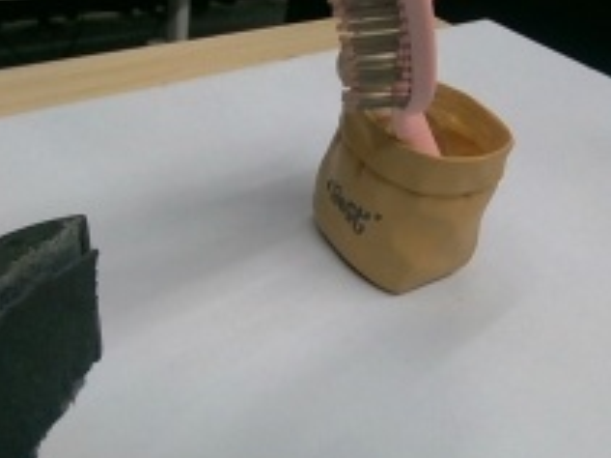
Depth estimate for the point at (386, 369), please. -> About 26.0 centimetres
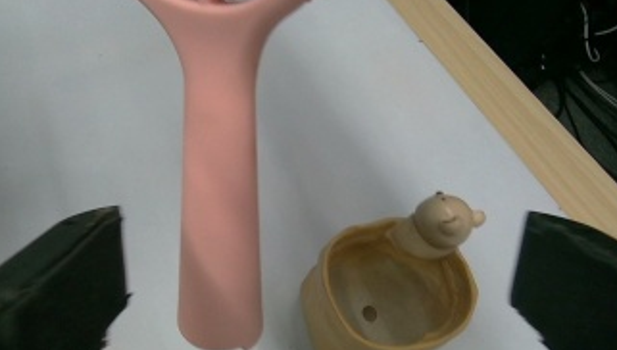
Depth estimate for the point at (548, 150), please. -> About 40.3 centimetres
